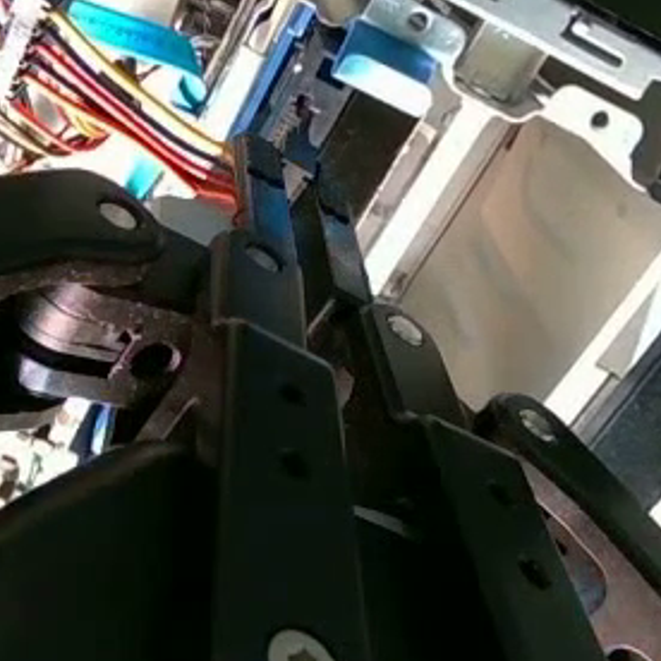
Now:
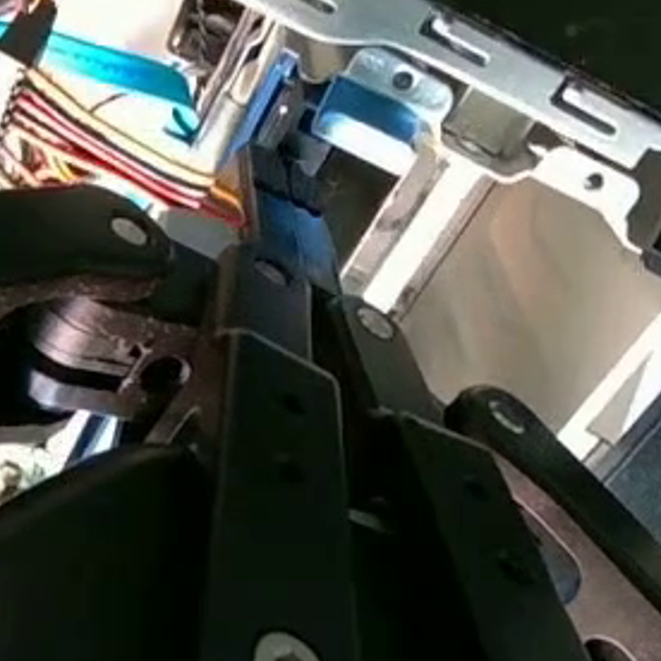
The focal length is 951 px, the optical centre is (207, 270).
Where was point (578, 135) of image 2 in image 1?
[587, 67]
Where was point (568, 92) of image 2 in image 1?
[577, 25]
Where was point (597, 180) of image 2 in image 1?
[602, 118]
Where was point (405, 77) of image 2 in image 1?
[421, 18]
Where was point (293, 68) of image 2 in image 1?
[310, 18]
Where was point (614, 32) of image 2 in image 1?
out of view
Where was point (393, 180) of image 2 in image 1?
[411, 125]
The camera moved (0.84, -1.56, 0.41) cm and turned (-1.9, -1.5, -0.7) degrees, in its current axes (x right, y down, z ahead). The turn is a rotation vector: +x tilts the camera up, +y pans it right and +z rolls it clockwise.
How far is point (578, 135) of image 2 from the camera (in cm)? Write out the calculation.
Same point in image 1: (587, 67)
Lens distortion: small
With the camera's turn undone = (587, 67) rotated by (1.9, 1.5, 0.7) degrees = (622, 36)
Parallax in y = 36 - 135 = -99 px
Pixels from centre = 36 - 270 = -234 px
Depth = (focal length · move down - pixels from centre · move ahead) / parallax = (951 · (-1.56) - (-234) · 0.41) / (-99) = (-1483.56 - (-95.94)) / (-99) = -1387.62 / (-99) = 14.0 cm
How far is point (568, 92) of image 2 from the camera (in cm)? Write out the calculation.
Same point in image 1: (577, 25)
Lens distortion: small
With the camera's turn undone = (577, 25) rotated by (1.9, 1.5, 0.7) degrees = (613, -7)
Parallax in y = -7 - 92 = -99 px
Pixels from centre = -7 - 270 = -277 px
Depth = (focal length · move down - pixels from centre · move ahead) / parallax = (951 · (-1.56) - (-277) · 0.41) / (-99) = (-1483.56 - (-113.57)) / (-99) = -1369.99 / (-99) = 13.8 cm
